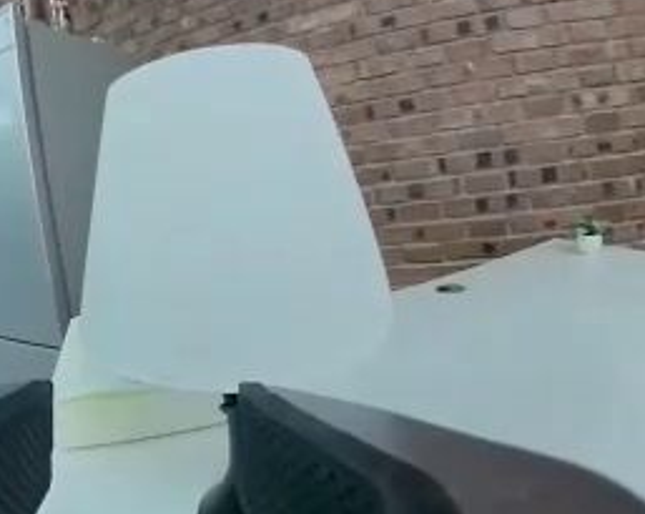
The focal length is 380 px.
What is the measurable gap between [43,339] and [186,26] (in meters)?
1.076

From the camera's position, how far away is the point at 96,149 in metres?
0.836

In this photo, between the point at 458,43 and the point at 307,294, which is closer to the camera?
the point at 307,294

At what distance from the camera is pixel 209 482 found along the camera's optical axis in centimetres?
35.2

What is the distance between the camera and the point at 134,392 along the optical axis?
382 mm

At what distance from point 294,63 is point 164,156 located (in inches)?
3.68

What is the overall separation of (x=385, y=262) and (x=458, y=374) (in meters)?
0.670

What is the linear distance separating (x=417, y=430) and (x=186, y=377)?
112 mm

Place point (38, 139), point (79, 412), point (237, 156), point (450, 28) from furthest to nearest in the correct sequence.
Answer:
point (450, 28)
point (38, 139)
point (79, 412)
point (237, 156)

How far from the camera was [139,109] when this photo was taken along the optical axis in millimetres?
176

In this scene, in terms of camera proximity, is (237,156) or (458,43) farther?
(458,43)

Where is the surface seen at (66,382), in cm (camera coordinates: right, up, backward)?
(-28.9, -16.7, -38.1)

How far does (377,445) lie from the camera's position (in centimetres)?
9.0

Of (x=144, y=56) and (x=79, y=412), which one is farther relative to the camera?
(x=144, y=56)

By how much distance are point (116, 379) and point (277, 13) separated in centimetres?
109.7

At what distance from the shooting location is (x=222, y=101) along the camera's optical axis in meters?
0.179

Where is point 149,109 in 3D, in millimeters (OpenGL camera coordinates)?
(-86, 78, -175)

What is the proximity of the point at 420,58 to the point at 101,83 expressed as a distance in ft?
2.950

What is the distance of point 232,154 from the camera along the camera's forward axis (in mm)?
182

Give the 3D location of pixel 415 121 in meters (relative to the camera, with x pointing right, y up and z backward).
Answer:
(0.271, 0.359, -1.083)

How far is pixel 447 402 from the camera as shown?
0.484 m

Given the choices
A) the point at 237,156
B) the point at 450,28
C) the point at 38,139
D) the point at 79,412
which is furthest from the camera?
the point at 450,28

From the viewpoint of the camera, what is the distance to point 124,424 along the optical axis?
382mm
